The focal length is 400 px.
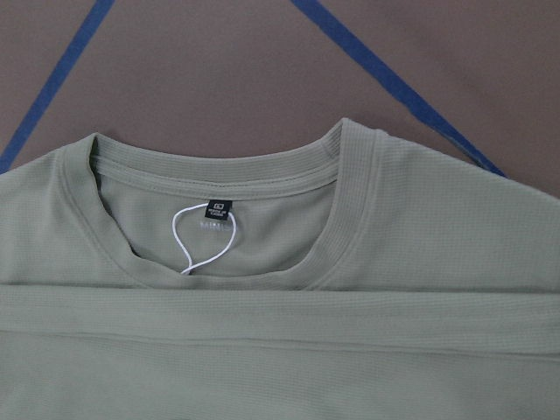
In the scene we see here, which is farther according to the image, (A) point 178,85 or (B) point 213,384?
(B) point 213,384

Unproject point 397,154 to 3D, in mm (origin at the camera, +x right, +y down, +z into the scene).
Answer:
(67, -31, 234)

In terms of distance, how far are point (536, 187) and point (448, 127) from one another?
5.8 cm

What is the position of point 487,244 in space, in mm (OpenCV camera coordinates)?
(119, 21, 233)

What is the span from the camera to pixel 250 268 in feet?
0.867

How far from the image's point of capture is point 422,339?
25.0 centimetres

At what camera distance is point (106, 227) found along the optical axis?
27.8 centimetres

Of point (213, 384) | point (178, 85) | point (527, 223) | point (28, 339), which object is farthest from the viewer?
point (28, 339)

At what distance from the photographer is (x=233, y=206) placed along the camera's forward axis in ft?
0.851

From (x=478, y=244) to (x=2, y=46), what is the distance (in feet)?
1.085

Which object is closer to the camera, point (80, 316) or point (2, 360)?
point (80, 316)

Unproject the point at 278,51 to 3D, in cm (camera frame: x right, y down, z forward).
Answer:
(-0.1, -9.2, 23.7)

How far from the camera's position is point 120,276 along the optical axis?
28.2 cm

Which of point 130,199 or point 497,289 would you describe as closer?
point 497,289

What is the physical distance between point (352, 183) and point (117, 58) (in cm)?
16.7

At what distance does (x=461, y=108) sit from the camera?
223mm

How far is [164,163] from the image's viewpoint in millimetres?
263

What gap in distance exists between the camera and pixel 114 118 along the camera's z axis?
26.4 cm

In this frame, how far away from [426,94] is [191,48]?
0.464 feet

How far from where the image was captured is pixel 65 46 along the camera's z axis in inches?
10.31

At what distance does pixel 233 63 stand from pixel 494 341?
22.9cm

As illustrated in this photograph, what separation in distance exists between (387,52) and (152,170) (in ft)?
0.529

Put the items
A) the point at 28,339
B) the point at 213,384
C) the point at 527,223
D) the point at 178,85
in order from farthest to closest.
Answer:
the point at 28,339
the point at 213,384
the point at 178,85
the point at 527,223
